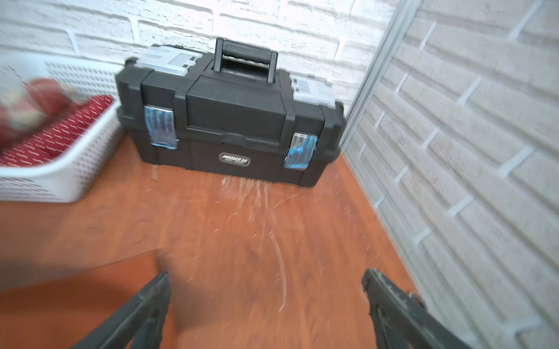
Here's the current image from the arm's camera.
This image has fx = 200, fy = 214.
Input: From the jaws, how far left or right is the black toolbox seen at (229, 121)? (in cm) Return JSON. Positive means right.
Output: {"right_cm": -7.6}
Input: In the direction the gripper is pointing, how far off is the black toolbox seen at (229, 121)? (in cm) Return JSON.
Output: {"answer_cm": 27.7}
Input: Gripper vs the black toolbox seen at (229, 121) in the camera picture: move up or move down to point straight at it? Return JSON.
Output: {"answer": "up"}
